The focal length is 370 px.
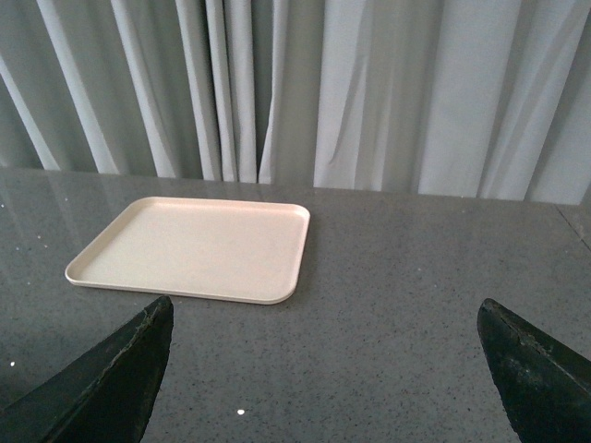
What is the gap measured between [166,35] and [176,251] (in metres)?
0.372

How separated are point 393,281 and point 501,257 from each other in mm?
168

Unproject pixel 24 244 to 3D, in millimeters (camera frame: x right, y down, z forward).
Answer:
(-412, 28, 553)

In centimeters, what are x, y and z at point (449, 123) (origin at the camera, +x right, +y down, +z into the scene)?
(24.0, -16.1, 57.2)

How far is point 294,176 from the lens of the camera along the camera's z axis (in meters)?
0.711

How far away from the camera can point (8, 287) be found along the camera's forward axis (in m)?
0.470

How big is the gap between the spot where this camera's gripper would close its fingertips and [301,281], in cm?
37.3

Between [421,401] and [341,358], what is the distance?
8.3cm

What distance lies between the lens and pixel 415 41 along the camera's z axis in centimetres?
53.7

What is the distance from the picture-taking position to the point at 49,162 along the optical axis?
793 millimetres

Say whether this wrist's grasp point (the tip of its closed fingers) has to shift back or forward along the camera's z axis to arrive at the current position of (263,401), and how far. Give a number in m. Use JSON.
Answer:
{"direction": "forward", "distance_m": 0.231}

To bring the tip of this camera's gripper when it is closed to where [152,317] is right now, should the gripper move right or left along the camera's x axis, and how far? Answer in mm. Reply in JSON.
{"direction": "left", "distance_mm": 42}

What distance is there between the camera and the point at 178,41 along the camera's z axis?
61.3cm

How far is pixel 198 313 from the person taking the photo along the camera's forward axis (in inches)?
16.77

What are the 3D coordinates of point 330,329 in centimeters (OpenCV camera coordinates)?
(3.8, 11.3, 40.4)

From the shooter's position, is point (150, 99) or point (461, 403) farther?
point (150, 99)

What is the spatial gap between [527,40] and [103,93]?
0.702 metres

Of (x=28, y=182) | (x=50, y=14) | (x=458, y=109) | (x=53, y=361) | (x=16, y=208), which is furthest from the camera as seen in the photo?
(x=28, y=182)

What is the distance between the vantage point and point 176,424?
1.036 feet

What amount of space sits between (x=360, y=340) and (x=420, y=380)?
70 mm

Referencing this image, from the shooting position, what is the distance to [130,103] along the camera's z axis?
2.302 ft

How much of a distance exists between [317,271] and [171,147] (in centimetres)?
41.8

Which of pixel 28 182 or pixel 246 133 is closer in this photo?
pixel 246 133

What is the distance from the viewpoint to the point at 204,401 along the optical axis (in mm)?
333

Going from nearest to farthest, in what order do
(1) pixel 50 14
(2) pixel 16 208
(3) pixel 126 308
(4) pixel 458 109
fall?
(3) pixel 126 308 < (4) pixel 458 109 < (1) pixel 50 14 < (2) pixel 16 208

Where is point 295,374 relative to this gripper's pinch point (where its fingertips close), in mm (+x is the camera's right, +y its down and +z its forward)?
(-8, 122, 256)
